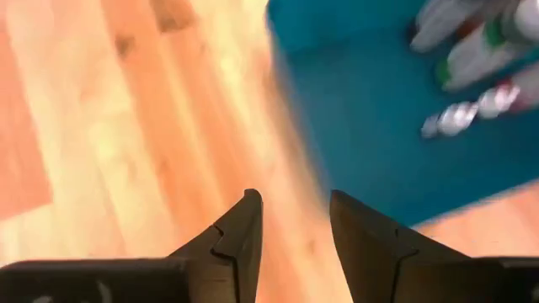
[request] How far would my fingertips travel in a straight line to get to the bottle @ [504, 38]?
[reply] 0.198 m
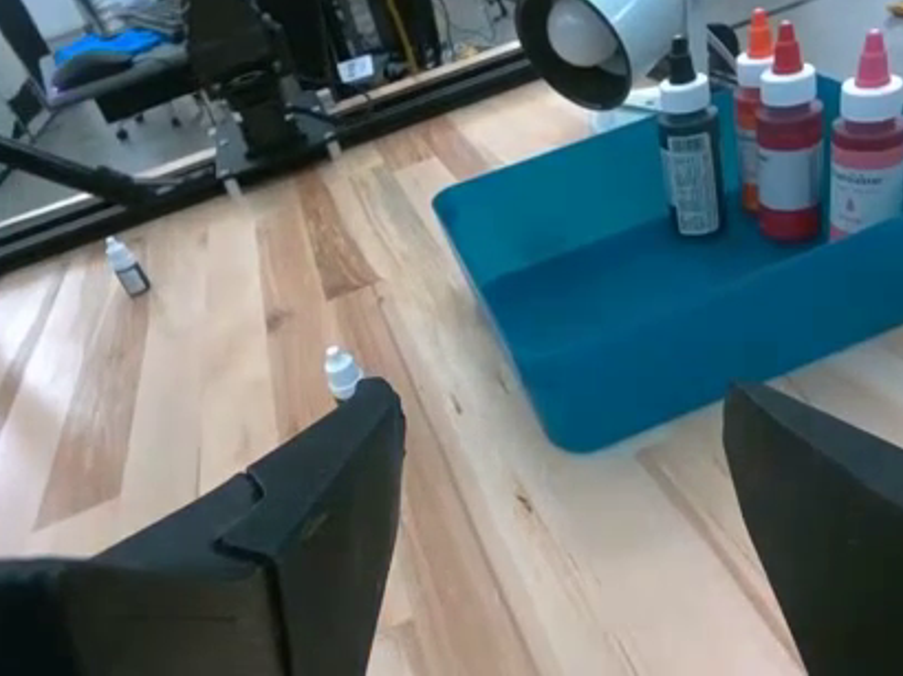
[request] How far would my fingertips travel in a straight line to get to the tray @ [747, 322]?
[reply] 0.215 m
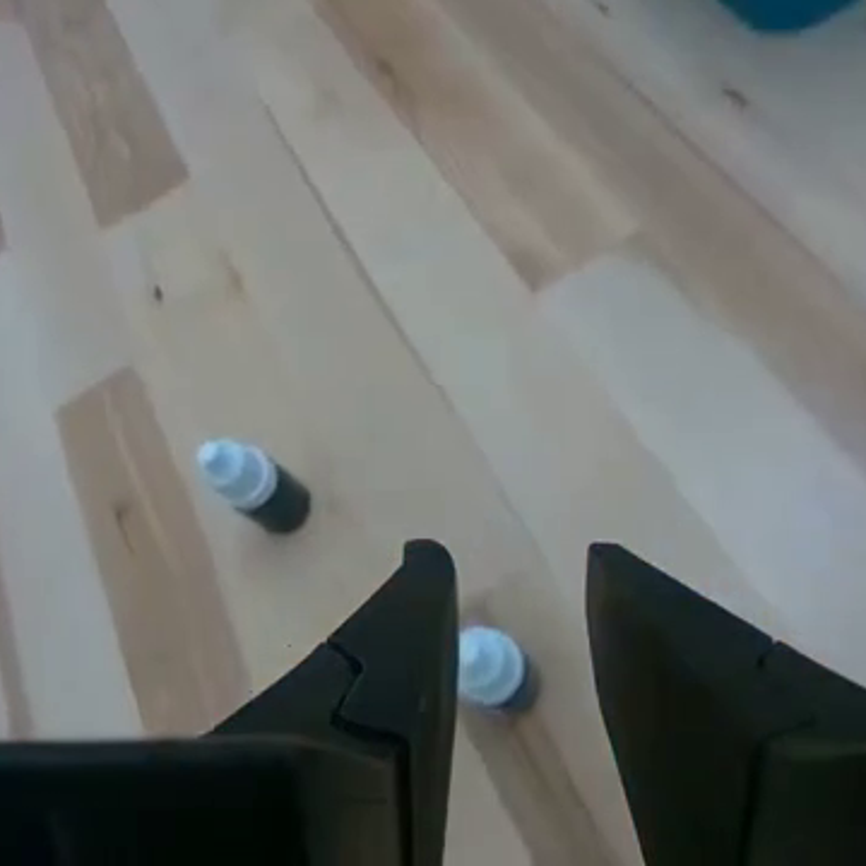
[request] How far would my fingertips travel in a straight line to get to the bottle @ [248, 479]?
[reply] 0.135 m
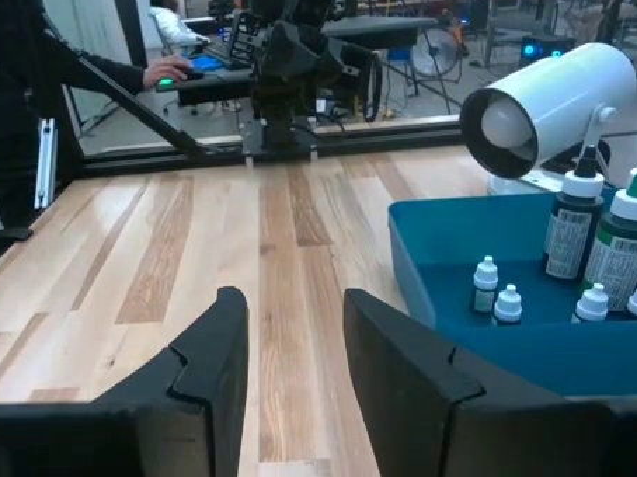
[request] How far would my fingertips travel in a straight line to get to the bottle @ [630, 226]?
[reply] 0.345 m
